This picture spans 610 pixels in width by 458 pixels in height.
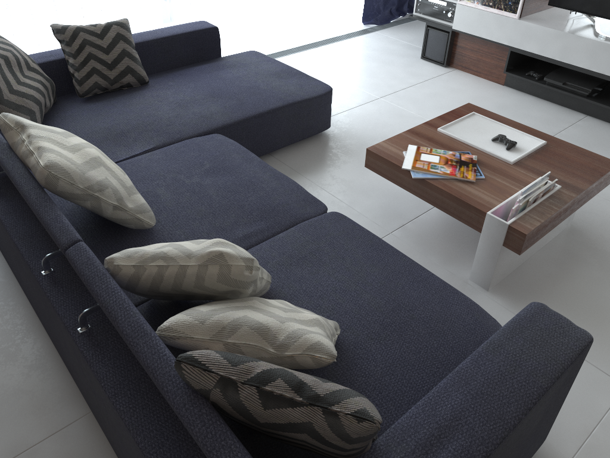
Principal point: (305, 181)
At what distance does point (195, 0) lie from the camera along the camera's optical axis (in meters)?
3.86

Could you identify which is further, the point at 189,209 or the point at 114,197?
the point at 189,209

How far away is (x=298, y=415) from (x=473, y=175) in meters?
1.51

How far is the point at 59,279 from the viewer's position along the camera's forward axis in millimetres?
1514

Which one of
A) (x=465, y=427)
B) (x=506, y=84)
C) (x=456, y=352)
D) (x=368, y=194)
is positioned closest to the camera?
(x=465, y=427)

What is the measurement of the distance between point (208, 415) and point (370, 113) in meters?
2.71

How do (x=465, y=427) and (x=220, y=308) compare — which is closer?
(x=465, y=427)

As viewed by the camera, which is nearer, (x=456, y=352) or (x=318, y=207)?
(x=456, y=352)

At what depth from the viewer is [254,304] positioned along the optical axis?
132 centimetres

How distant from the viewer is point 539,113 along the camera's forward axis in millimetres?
3554

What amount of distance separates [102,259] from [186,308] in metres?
0.39

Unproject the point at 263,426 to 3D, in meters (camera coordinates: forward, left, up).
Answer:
(1.02, 0.08, -0.47)

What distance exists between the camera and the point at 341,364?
4.71 ft

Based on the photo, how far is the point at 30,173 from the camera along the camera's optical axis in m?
1.68

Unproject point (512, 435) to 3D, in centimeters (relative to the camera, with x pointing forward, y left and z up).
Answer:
(112, -44, -54)

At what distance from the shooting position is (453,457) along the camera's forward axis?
1042mm

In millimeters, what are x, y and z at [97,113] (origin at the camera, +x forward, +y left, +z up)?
(2640, 1042, 343)

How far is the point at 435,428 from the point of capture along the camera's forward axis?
1.09 m

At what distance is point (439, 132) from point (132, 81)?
5.47 feet

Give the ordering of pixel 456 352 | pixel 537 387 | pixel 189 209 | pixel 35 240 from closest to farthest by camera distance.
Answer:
1. pixel 537 387
2. pixel 456 352
3. pixel 35 240
4. pixel 189 209

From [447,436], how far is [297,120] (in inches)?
83.2

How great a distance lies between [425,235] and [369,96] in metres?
1.55

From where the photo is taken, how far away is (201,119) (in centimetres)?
265
